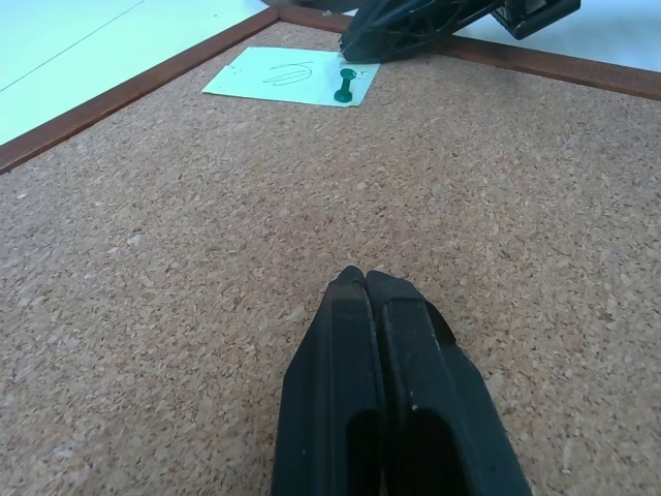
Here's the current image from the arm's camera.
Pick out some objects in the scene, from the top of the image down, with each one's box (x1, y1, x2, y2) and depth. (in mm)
1. cork board: [0, 23, 661, 495], 122 mm
2. light green paper: [202, 48, 380, 106], 197 mm
3. green push pin: [334, 68, 356, 103], 178 mm

